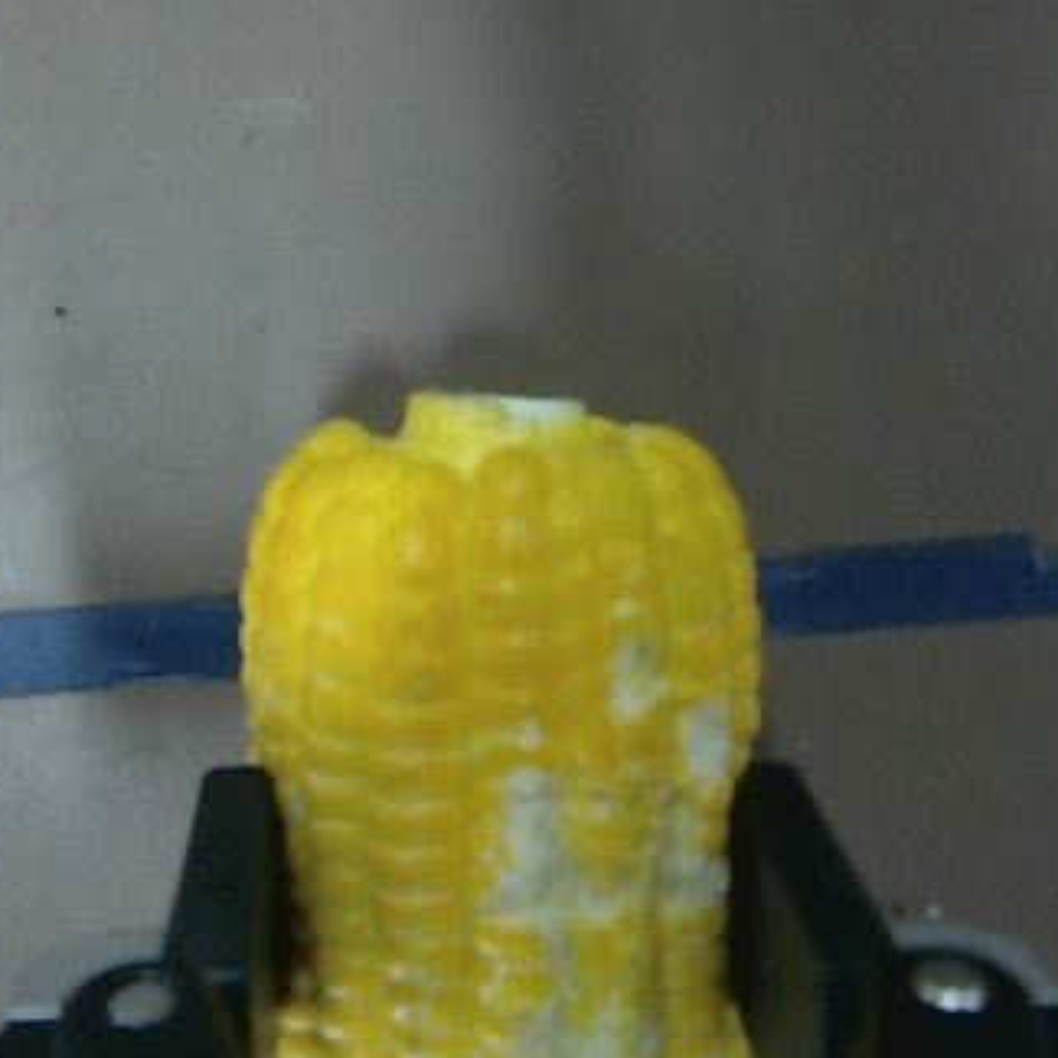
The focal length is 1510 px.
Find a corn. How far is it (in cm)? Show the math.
Pixel: (504, 618)
Opposite edges: (253, 741), (749, 741)
Size in pixels = 749 - 253 = 496 px
True size ~ 4.4 cm
Depth = focal length * true size / size in pixels = 1510 * 4.4 / 496 = 13.4 cm
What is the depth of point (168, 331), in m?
0.169
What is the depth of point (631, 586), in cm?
12.5
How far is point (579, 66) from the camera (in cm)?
16.8
